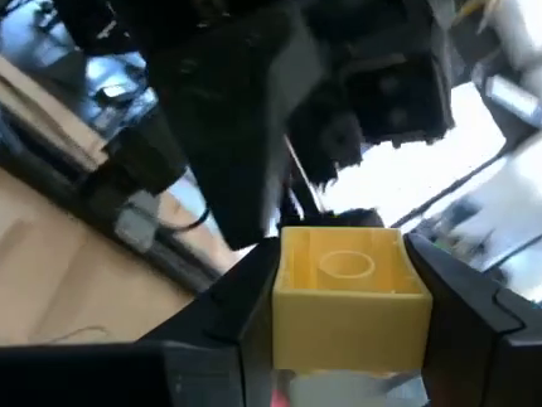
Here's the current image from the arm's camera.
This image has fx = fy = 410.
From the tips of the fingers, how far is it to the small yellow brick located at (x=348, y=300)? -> approximately 2.7 cm
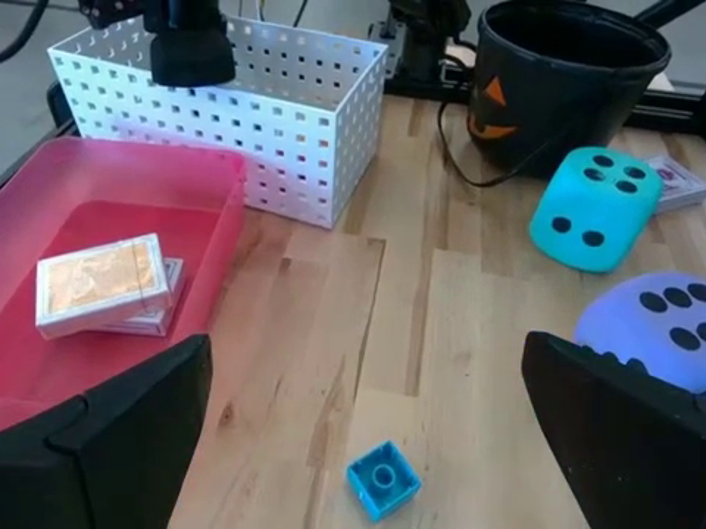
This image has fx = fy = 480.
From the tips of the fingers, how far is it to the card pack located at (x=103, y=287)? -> approximately 29.4 cm
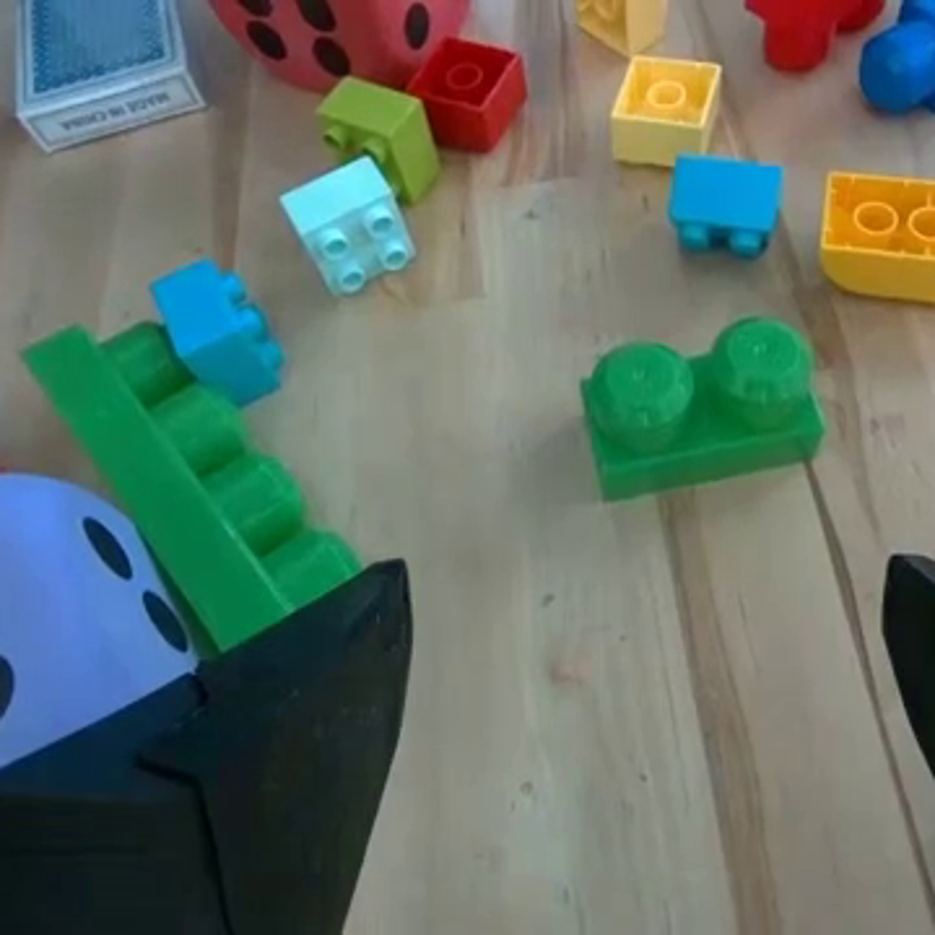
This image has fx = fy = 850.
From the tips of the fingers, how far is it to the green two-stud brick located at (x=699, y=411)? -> approximately 12.3 cm
